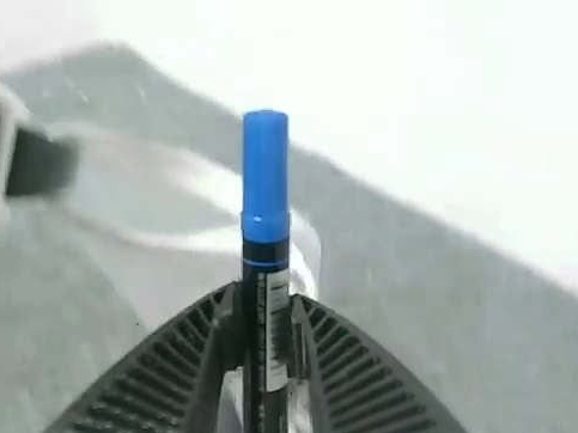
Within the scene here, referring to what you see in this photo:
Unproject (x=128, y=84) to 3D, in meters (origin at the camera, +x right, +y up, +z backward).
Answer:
(-0.204, 0.169, -0.688)

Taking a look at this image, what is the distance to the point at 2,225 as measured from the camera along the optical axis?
0.478m

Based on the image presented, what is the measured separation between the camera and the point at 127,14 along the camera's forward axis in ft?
2.251

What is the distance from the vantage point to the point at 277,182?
116mm

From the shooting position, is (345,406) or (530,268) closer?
(345,406)

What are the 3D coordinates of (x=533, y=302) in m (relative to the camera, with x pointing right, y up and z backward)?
(0.233, -0.081, -0.515)

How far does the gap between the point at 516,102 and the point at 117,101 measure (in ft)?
1.481

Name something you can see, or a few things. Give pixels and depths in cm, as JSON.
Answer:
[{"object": "pouch", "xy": [148, 227], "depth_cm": 50.9}, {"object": "blue-capped marker", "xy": [265, 180], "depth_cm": 11.5}]

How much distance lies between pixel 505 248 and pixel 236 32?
0.374 meters

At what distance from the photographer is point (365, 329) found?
458 millimetres

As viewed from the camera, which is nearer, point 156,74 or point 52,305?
point 52,305

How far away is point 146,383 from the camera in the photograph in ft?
0.308

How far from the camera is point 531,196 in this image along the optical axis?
20.25 inches

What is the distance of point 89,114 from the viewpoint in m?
0.627

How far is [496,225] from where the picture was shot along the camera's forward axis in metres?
0.562

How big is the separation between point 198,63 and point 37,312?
371 mm

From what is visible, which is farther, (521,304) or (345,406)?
(521,304)

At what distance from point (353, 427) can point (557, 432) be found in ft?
1.323
